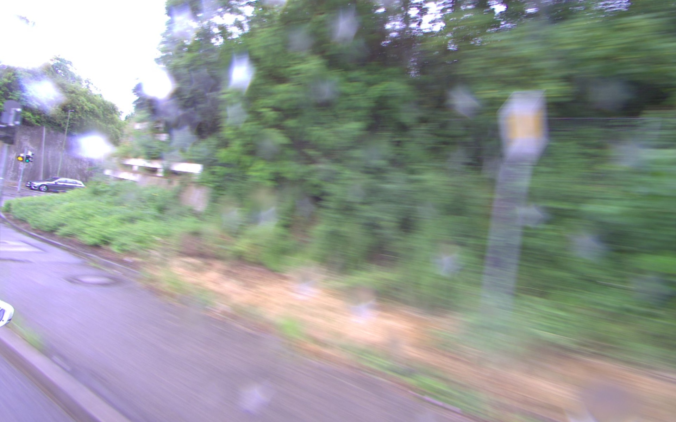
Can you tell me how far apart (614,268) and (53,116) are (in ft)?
153

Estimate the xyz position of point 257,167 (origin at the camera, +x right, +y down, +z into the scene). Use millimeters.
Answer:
(-1715, -1066, 7297)

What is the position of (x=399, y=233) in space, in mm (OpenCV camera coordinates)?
(1023, 218, 5946)

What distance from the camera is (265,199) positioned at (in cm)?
786

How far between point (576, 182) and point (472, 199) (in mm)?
1299

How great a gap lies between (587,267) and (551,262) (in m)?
0.52

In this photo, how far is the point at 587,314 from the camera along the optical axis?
3720 millimetres

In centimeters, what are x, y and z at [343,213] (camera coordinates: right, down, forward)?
(7, -13, 629)

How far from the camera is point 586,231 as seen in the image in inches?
175

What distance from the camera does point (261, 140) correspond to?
24.2ft

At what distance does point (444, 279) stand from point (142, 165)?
1161cm

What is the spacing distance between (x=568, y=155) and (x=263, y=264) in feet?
16.9

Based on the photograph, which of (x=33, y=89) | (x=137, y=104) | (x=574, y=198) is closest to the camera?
(x=574, y=198)

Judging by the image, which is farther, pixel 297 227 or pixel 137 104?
pixel 137 104

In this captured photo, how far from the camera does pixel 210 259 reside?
6665mm

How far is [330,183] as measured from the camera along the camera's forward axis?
6832 millimetres

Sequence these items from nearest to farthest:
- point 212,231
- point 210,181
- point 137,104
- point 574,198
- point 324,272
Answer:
point 574,198
point 324,272
point 212,231
point 210,181
point 137,104

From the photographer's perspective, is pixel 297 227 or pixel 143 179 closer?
pixel 297 227

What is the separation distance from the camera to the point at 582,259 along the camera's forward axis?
172 inches

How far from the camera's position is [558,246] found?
14.9ft

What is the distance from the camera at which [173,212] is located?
938cm

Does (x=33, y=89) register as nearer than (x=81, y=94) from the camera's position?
Yes

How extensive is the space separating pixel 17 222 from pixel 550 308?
1371 cm
